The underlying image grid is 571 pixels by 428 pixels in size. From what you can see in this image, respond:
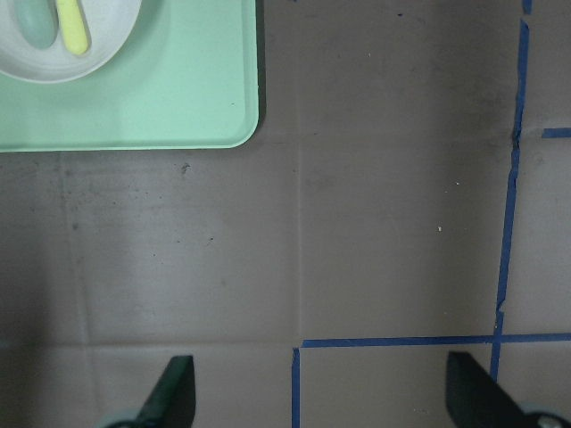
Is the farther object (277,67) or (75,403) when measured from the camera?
(75,403)

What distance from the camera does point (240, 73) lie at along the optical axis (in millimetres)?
418

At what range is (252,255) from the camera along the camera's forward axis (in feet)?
1.499

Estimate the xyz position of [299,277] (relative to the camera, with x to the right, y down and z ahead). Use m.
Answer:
(0.014, 0.070, 0.463)

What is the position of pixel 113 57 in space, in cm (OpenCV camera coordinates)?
(-17.2, -15.8, 41.2)

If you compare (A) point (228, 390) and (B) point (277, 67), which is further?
(A) point (228, 390)

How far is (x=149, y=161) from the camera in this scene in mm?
435

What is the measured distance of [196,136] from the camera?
42.9 cm

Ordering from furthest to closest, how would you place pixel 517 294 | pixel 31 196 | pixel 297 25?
1. pixel 517 294
2. pixel 31 196
3. pixel 297 25

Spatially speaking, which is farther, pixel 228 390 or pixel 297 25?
pixel 228 390

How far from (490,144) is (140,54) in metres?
0.371

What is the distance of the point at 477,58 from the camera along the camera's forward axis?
419mm

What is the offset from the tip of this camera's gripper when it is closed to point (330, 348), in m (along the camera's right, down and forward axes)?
(0.039, 0.096, 0.320)

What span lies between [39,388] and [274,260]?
0.317 m

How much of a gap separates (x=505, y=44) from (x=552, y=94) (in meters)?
0.073

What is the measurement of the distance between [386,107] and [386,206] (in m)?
0.104

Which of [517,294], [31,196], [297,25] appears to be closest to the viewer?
[297,25]

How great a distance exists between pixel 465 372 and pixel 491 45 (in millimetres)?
392

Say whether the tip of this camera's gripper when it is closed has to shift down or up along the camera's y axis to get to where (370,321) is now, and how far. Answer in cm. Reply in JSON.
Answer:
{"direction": "down", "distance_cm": 6.4}

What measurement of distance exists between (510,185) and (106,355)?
0.490 meters

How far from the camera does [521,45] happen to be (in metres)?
0.417

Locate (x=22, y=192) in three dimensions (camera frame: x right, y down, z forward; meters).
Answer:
(-0.280, -0.025, 0.439)

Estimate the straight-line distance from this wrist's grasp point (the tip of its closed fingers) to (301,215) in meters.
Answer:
0.294

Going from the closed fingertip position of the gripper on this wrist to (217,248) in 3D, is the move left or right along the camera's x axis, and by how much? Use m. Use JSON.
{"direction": "left", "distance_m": 0.088}

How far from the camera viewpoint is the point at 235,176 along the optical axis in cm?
43.9

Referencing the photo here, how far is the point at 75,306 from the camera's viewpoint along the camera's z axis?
1.525 ft

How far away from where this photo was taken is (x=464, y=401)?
5.15 inches
